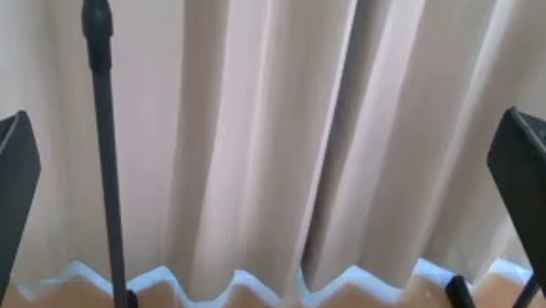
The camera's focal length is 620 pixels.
Of the surface at 444,150 and the surface at 454,273, which has the smaller depth?
The surface at 444,150

Now find how far the surface at 395,244 is from the surface at 144,195. Give it in feet.
1.8ft

Work out how far the surface at 144,195 is from the camera's viewpoint. Give it in feet.
4.0ft

For the log: distance between the surface at 352,136 and the surface at 441,159, in feet?
0.6ft

